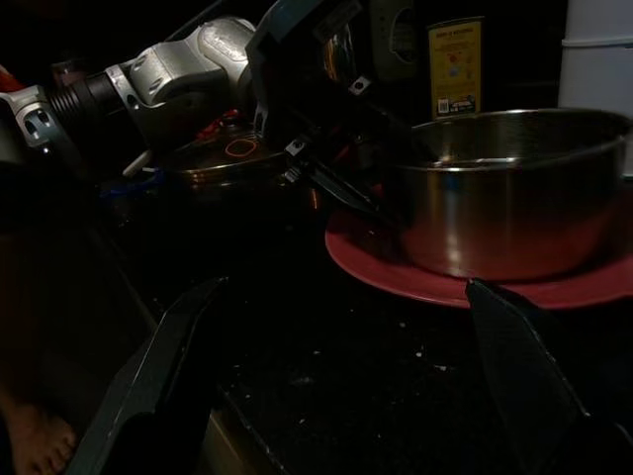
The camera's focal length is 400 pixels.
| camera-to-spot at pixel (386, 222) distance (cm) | 23.4 |
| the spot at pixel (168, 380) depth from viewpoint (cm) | 6.8 |
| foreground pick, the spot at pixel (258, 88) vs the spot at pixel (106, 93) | spot at pixel (258, 88) |
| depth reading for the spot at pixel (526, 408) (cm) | 7.6 |
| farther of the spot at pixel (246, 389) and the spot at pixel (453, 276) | spot at pixel (453, 276) |
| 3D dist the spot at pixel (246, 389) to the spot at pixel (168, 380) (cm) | 12.7 |
